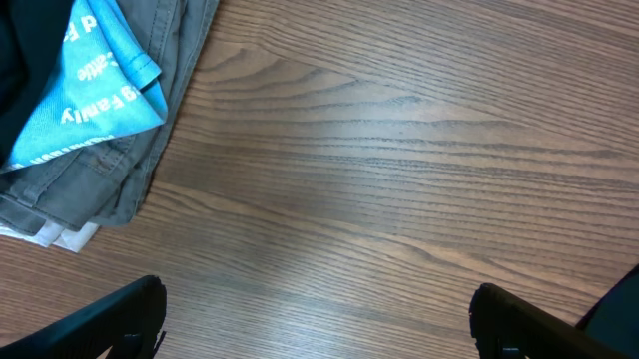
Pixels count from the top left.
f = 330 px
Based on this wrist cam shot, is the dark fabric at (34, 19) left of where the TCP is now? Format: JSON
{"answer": true}
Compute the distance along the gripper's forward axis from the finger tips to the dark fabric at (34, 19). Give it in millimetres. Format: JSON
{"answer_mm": 113}
